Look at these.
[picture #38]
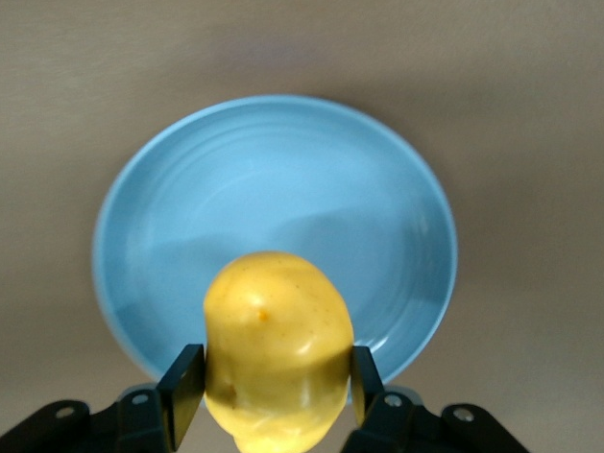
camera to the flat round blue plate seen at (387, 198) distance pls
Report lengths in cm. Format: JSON {"estimate_cm": 21.0}
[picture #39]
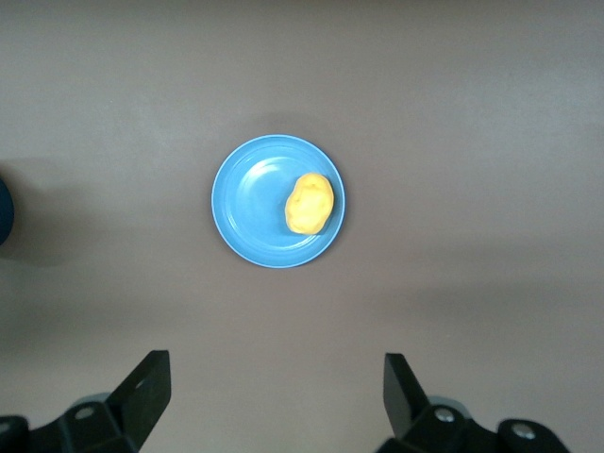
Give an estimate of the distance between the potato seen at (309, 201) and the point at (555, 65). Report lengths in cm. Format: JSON {"estimate_cm": 40.7}
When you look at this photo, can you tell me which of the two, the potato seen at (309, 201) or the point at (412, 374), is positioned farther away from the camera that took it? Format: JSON {"estimate": "potato seen at (309, 201)"}
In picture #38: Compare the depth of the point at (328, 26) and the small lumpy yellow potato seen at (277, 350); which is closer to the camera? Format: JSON {"estimate": "small lumpy yellow potato seen at (277, 350)"}
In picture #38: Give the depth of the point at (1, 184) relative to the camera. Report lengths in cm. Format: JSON {"estimate_cm": 20.5}
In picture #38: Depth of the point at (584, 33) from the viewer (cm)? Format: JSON {"estimate_cm": 19.2}
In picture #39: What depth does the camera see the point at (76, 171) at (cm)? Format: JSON {"estimate_cm": 57.4}
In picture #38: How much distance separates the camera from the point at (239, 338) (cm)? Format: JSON {"estimate_cm": 13.9}
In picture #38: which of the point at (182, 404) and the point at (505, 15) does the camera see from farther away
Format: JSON {"estimate": "point at (505, 15)"}
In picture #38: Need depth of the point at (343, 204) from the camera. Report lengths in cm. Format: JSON {"estimate_cm": 21.3}
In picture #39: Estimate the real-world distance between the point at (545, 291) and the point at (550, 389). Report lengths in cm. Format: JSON {"estimate_cm": 16.5}
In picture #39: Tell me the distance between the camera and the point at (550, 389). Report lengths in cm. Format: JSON {"estimate_cm": 58.6}
